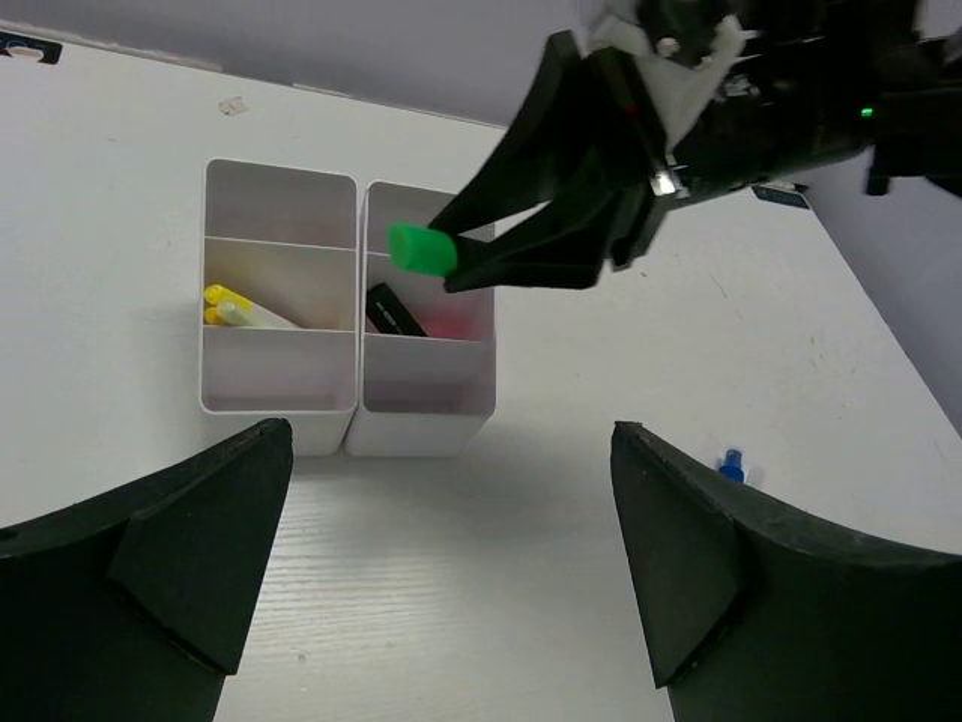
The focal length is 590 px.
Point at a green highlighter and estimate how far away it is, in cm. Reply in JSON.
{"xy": [418, 248], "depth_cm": 28.7}
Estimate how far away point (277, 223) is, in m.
0.41
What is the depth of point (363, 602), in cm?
38.2
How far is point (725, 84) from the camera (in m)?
0.25
